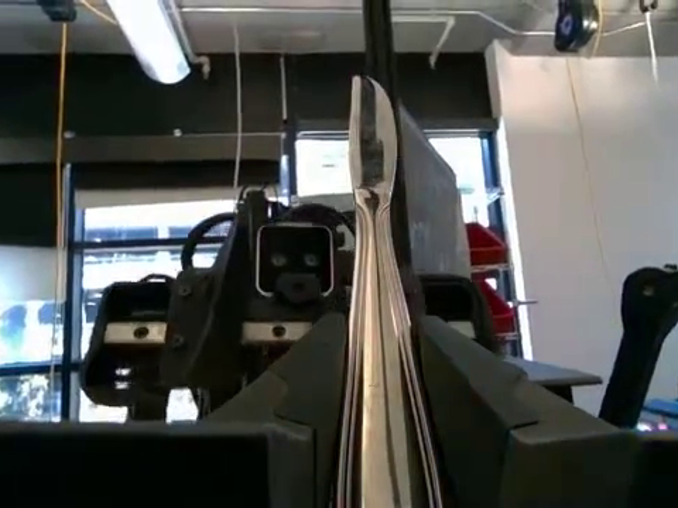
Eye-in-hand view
The point at 650,289 appears at a camera distance of 50cm.
Of the two, the point at 471,107 and the point at 558,306, the farther is the point at 471,107.
Checking the point at 383,359 against the point at 133,306, the one with less depth is the point at 383,359.
Measured in 3D, the distance from the point at 133,306 to the point at 558,306 is 275cm.
